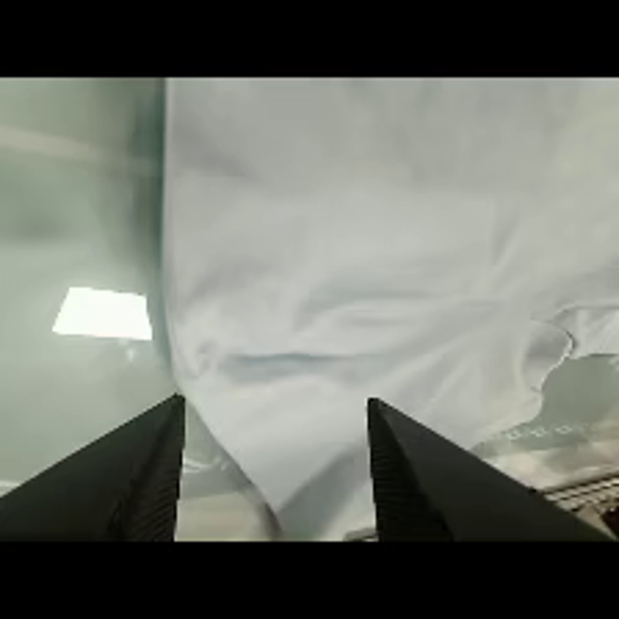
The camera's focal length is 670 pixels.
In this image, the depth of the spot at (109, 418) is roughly 271 millimetres.
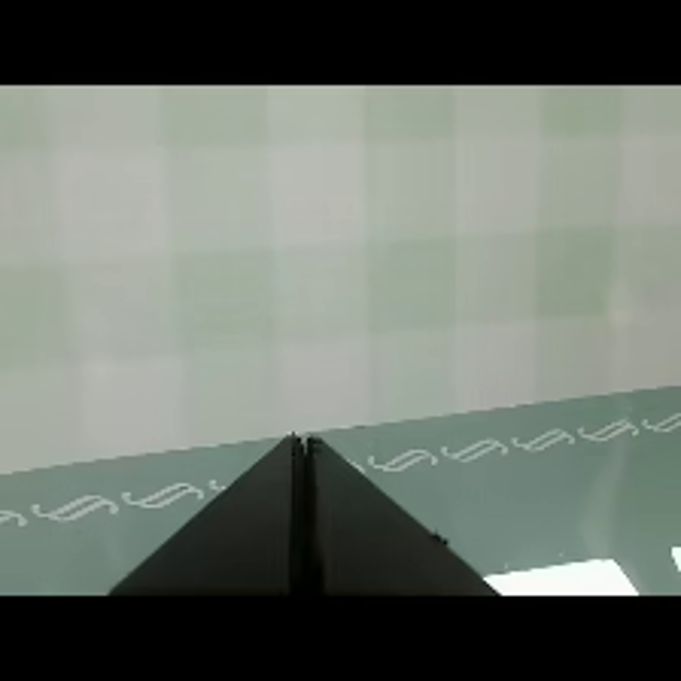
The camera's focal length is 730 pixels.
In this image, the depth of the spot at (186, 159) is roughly 270 millimetres.
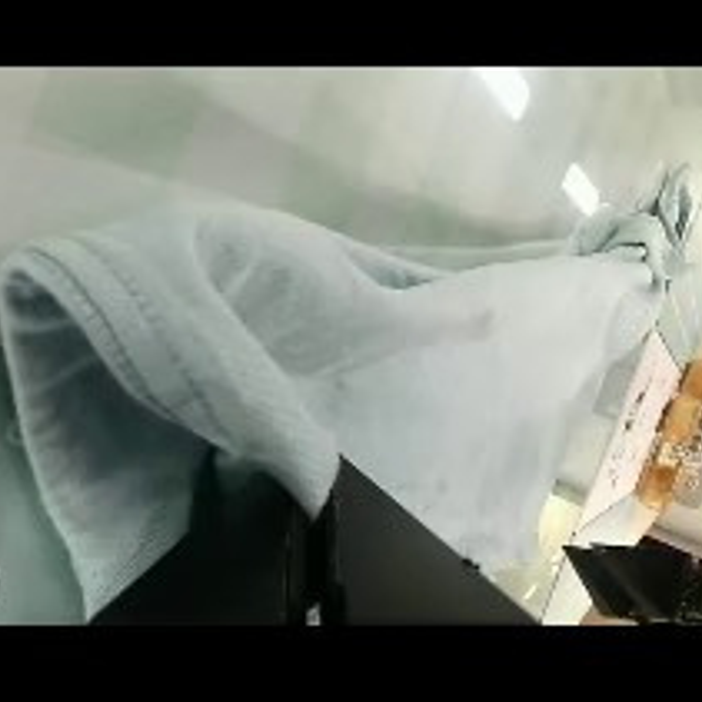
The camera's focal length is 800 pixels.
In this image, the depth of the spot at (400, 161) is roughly 259 millimetres.
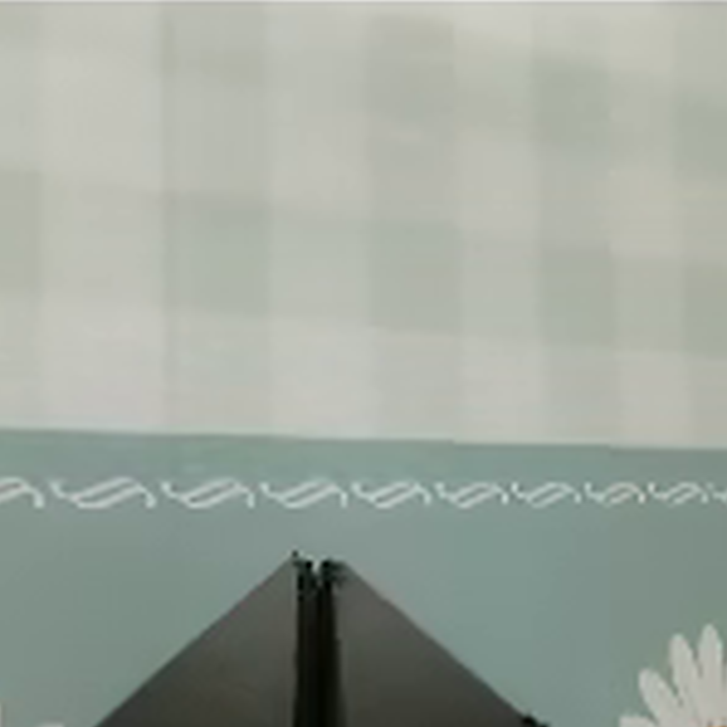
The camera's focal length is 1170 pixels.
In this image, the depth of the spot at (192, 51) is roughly 381 millimetres.
